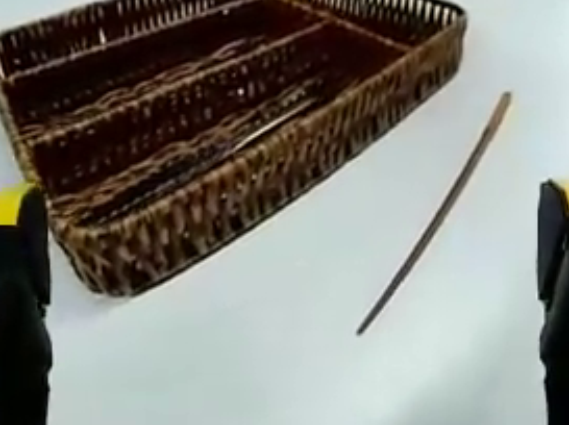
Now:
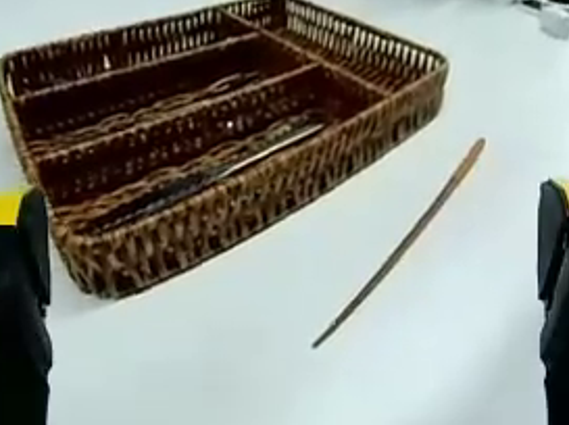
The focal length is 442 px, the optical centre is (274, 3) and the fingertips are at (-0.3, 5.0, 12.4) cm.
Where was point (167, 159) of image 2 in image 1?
[175, 133]
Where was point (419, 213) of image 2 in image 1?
[456, 172]
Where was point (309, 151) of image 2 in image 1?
[333, 112]
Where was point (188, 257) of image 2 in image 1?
[207, 241]
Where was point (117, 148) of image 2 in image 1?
[119, 125]
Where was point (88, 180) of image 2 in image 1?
[90, 163]
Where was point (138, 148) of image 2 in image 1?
[142, 124]
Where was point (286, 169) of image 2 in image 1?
[310, 134]
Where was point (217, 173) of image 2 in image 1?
[232, 146]
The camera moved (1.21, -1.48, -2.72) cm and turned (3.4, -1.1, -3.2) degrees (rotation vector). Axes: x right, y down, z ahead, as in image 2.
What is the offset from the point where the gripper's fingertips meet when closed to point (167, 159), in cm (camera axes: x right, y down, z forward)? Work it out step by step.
Same point in image 1: (175, 133)
Lens distortion: too large to triangulate
Depth by eye ≈ 29.8 cm
Right of the camera ≈ -7.7 cm
Down from the camera ≈ 11.2 cm
From the fingertips = (right, down, depth) - fingertips = (-7.7, 11.2, 29.8) - (-0.3, 5.0, 12.4) = (-7.4, 6.2, 17.4) cm
Would closing now pinch that exact spot? no
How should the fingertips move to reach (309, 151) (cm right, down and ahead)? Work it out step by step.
Same point in image 1: (333, 112)
Lens distortion: small
With the camera's turn undone = (333, 112) rotated by (-3.4, 1.1, 3.2) degrees = (336, 144)
Shift in x = 336 - 309 = 27 px
Pixels from centre = 336 - 274 = 62 px
Depth = (focal length * move right - pixels from centre * move ahead) / shift = (442 * 1.21 - 62 * (-2.72)) / 27 = (534.82 - (-168.64)) / 27 = 703.46 / 27 = 26.1 cm
Right of the camera ≈ 2.2 cm
Down from the camera ≈ 9.1 cm
From the fingertips = (right, down, depth) - fingertips = (2.2, 9.1, 26.1) - (-0.3, 5.0, 12.4) = (2.5, 4.1, 13.7) cm
Would closing now pinch that exact spot? no
